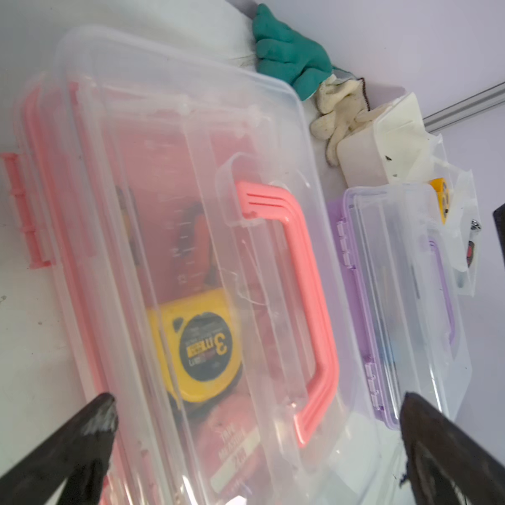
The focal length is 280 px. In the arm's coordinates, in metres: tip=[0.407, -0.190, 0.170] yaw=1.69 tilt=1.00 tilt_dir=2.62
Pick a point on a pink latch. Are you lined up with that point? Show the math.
Pink latch: pixel (9, 156)
Where the gripper would land if it went straight down: (119, 368)
Error right in the picture ≈ -0.082 m
Error up in the picture ≈ 0.122 m
Picture right, in the arm's axes = (cos(yaw), sin(yaw)) = (cos(1.69), sin(1.69)) = (-0.119, 0.993)
Picture up, in the arm's axes = (-sin(yaw), cos(yaw)) = (-0.993, -0.119)
Move = error right · picture right + error up · picture up = -0.082 · (-0.119, 0.993) + 0.122 · (-0.993, -0.119) = (-0.111, -0.096) m
Target = tip + move = (0.407, -0.190) + (-0.111, -0.096) = (0.296, -0.286) m
Length of the move = √((-0.111)² + (-0.096)²) = 0.147 m
Lined up (within 0.02 m)? 0.147 ≥ 0.02, so no
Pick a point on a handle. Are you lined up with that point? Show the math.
Handle: pixel (267, 202)
Where the gripper would land if it went straight down: (119, 368)
Error right in the picture ≈ 0.016 m
Error up in the picture ≈ 0.080 m
Picture right, in the arm's axes = (cos(yaw), sin(yaw)) = (cos(1.69), sin(1.69)) = (-0.119, 0.993)
Picture up, in the arm's axes = (-sin(yaw), cos(yaw)) = (-0.993, -0.119)
Move = error right · picture right + error up · picture up = 0.016 · (-0.119, 0.993) + 0.080 · (-0.993, -0.119) = (-0.081, 0.006) m
Target = tip + move = (0.407, -0.190) + (-0.081, 0.006) = (0.326, -0.184) m
Length of the move = √((-0.081)² + 0.006²) = 0.081 m
Lined up (within 0.02 m)? 0.081 ≥ 0.02, so no
